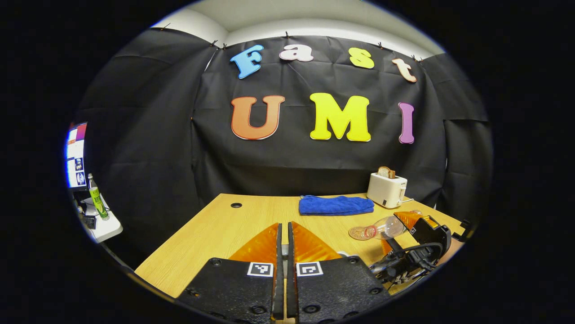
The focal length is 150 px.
How far is point (186,155) from me, looking through this camera?
Answer:
around 67.0 centimeters
What's nearer the camera in this picture, the folded blue towel at (336,205) or point (198,88)?
Answer:
the folded blue towel at (336,205)
Who's farther from the camera here, point (223,133) or point (266,216)?
Answer:
point (223,133)
How far away from the viewer does point (406,172) sit?
Answer:
around 66.0 centimeters
What's the distance to the white toaster at (386,190) from the camera position?
Answer:
around 53.6 centimeters
Tell me if point (329,222) is farther away than point (322,204). Answer yes or no.
Answer:
no
